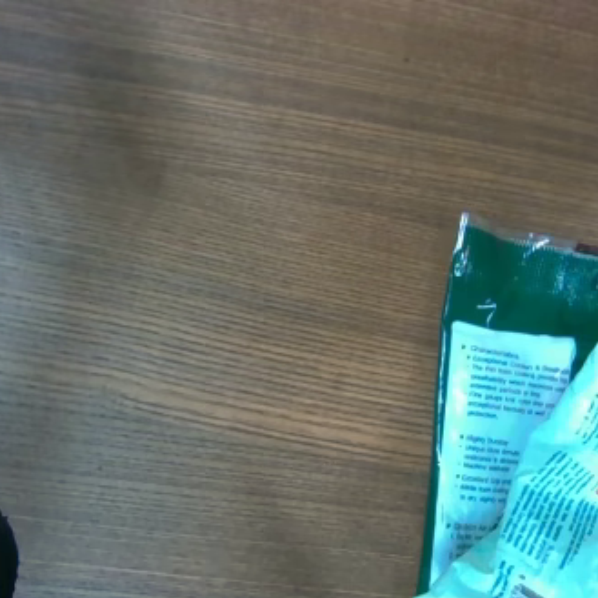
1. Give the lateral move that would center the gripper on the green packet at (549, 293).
3.8 inches right
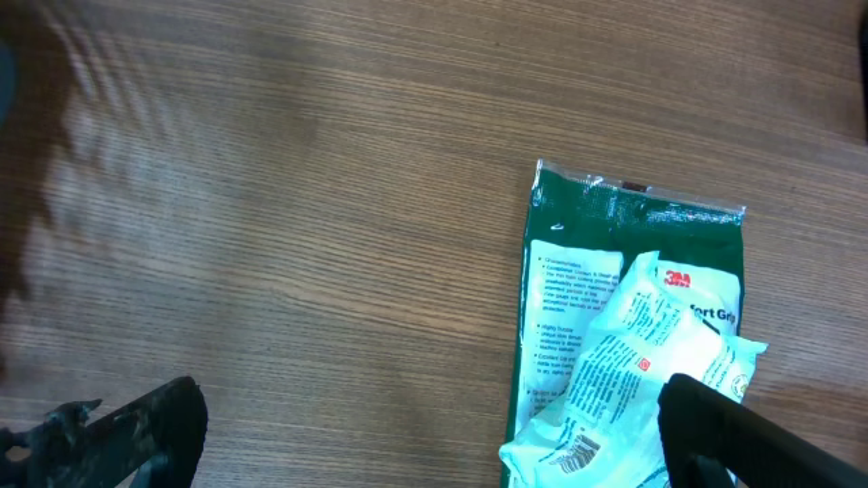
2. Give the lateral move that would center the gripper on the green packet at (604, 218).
3.8 inches right
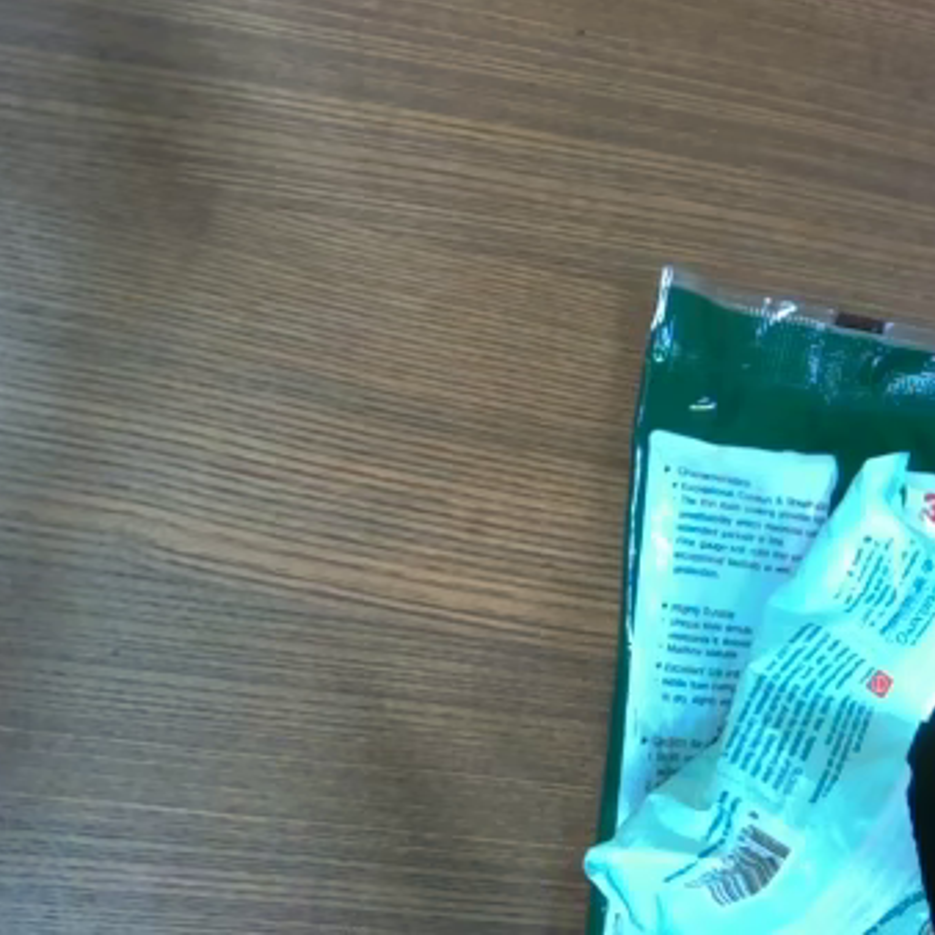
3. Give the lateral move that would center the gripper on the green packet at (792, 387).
3.7 inches right
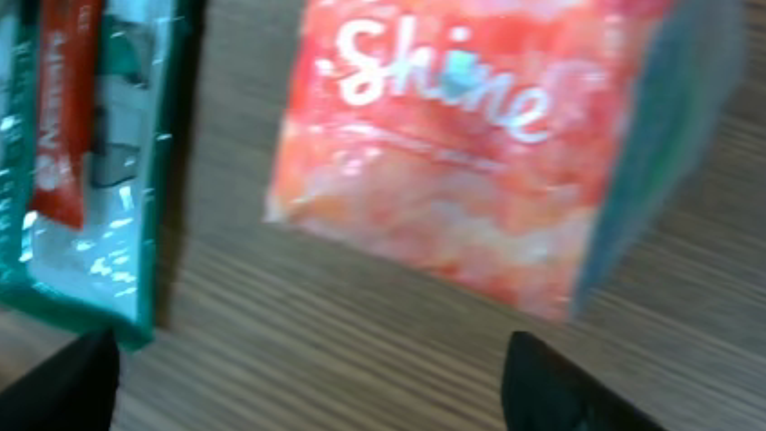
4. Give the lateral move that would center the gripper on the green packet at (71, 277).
4.2 inches left
